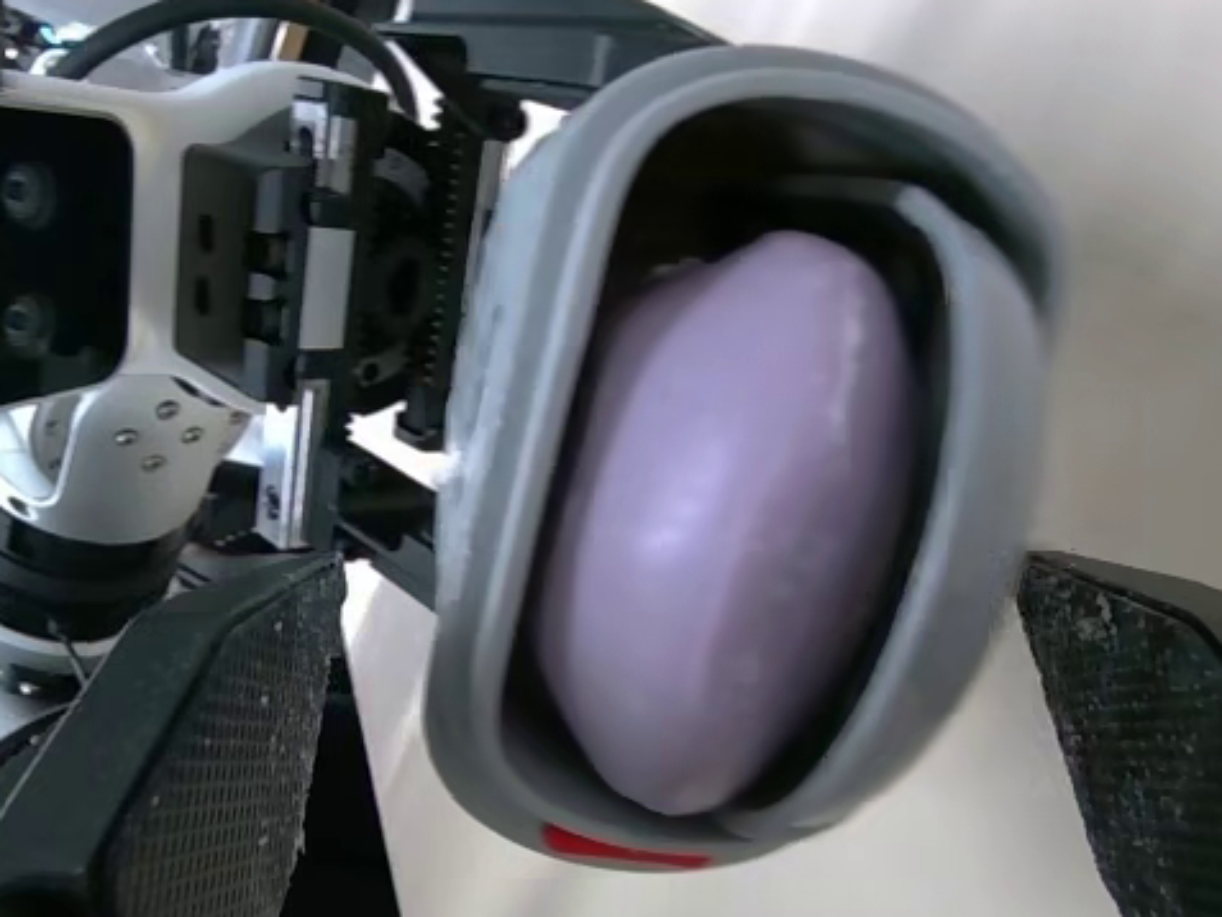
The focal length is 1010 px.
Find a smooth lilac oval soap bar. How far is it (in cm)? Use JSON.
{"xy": [736, 495], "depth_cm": 6.6}
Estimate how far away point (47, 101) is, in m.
0.136
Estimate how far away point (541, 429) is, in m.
0.068
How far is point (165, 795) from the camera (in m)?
0.061
